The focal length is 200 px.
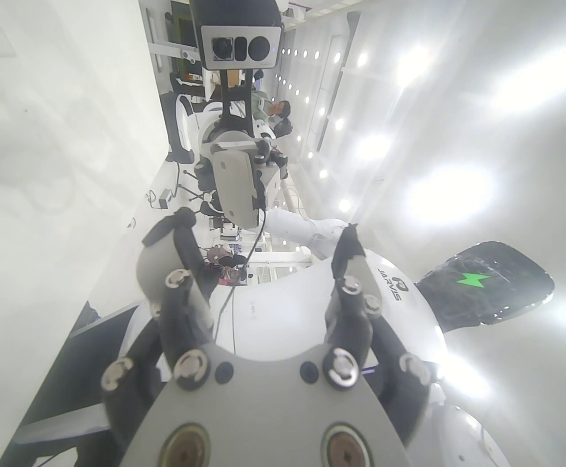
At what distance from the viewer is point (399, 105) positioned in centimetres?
390.0

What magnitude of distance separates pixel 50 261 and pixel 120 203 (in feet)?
0.570

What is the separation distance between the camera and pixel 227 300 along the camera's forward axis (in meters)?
0.413

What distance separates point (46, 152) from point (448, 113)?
185.82 inches

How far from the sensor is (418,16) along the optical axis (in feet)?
11.636

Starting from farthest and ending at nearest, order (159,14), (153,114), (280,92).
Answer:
(280,92) → (159,14) → (153,114)

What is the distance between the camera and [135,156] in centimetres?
44.3

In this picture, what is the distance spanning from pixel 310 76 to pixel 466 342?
7.355 metres

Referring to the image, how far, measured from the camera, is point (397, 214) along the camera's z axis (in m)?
4.030

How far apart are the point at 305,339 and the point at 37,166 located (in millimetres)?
458

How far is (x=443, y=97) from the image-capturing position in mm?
3273

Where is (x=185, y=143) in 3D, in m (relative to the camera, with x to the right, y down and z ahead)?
(-0.959, -0.982, 2.191)

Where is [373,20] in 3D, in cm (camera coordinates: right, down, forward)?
(220.6, -460.6, 430.1)

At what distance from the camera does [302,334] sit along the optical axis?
377 mm

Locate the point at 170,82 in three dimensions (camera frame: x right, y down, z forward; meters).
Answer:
(-1.295, -1.894, 2.510)

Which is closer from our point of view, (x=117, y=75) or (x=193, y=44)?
(x=117, y=75)

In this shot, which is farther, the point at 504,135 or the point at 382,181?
the point at 382,181

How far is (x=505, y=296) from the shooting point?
410 mm

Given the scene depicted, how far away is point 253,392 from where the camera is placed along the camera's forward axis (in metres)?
0.053

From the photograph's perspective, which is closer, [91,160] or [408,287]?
[91,160]

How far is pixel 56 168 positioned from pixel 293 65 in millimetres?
8002

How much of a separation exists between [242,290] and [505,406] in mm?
4678

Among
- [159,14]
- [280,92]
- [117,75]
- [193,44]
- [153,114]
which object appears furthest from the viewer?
[280,92]
